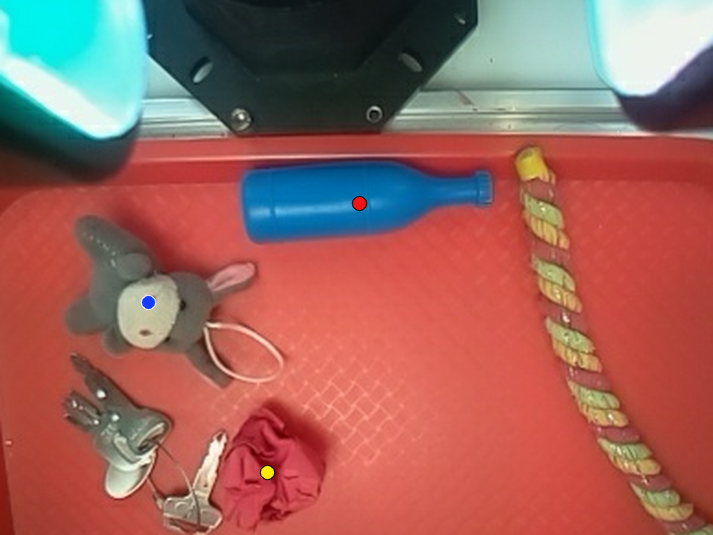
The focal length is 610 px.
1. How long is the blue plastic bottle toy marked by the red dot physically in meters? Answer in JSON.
{"answer_m": 0.108}
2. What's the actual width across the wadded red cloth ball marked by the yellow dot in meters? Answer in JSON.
{"answer_m": 0.042}
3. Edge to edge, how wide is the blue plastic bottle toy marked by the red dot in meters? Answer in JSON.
{"answer_m": 0.030}
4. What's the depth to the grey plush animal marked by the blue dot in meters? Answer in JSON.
{"answer_m": 0.266}
